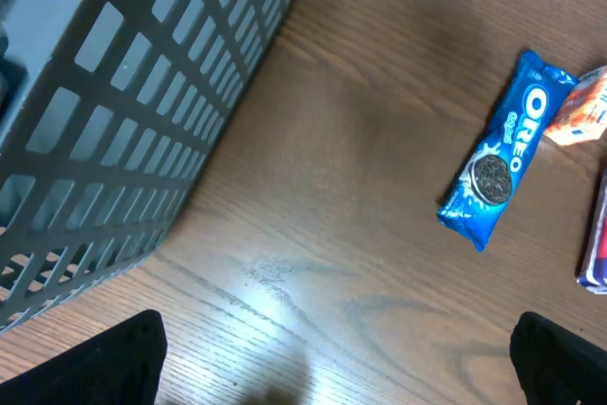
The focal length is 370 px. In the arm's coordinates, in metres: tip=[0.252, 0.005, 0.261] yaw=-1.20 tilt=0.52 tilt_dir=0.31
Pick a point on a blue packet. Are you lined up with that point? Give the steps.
Blue packet: at (542, 84)
Where the gripper would land: (325, 254)
Gap right in the picture ~ 0.207 m
Gap up in the picture ~ 0.166 m
Picture right, in the arm's axes = (cos(yaw), sin(yaw)) = (cos(-1.20), sin(-1.20)) = (0.362, -0.932)
Picture up, in the arm's axes = (-sin(yaw), cos(yaw)) = (0.932, 0.362)
Move = gap right * picture right + gap up * picture up = 0.207 * (0.362, -0.932) + 0.166 * (0.932, 0.362) = (0.230, -0.133) m
Target = tip + move = (0.252, 0.005) + (0.230, -0.133) = (0.482, -0.128) m
Distance to move = sqrt(0.230**2 + (-0.133)**2) = 0.266 m
Lined up (within 0.02 m)? 0.266 >= 0.02, so no
